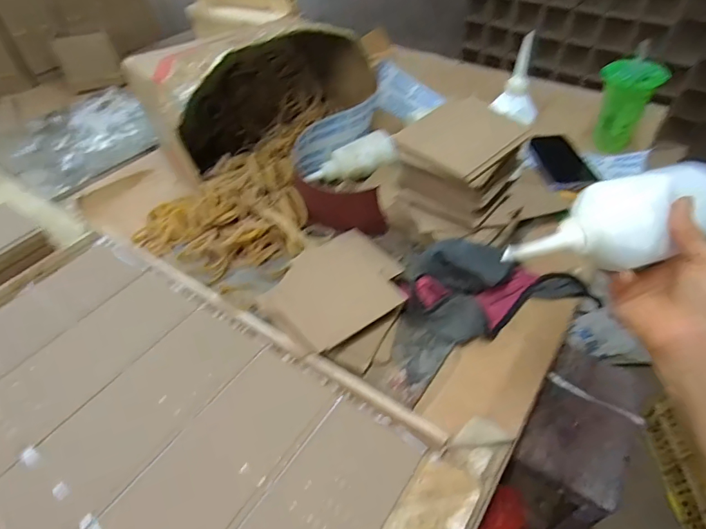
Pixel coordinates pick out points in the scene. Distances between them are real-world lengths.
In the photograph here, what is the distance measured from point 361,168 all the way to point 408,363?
12.95 inches

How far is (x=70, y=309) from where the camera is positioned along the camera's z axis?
56.6 cm

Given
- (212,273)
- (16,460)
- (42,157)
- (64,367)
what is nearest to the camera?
(16,460)

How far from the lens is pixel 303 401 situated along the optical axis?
446mm

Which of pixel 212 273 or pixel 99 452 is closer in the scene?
pixel 99 452

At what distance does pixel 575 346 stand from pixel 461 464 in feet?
1.919

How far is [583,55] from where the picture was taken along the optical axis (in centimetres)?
160.2

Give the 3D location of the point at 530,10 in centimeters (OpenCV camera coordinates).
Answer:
(67.4, -96.5, 163.6)

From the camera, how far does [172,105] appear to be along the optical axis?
0.567 metres

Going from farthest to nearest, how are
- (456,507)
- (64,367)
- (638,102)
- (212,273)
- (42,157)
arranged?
(42,157) > (638,102) > (212,273) > (64,367) > (456,507)

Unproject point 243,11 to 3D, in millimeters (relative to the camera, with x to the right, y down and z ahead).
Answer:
(-242, -561, 971)

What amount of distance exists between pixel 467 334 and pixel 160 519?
1.134 ft

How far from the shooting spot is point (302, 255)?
0.566 m

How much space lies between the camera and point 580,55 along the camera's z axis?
1.612 m

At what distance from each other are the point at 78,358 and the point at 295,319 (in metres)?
0.252

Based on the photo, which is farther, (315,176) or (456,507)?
(315,176)

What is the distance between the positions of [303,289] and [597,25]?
5.707 feet

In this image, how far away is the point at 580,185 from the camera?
647mm

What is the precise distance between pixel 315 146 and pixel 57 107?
642mm

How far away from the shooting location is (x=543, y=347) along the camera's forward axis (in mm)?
483

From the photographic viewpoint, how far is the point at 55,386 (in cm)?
47.6

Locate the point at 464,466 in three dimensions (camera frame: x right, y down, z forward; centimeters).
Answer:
(10.3, 18.8, 40.2)
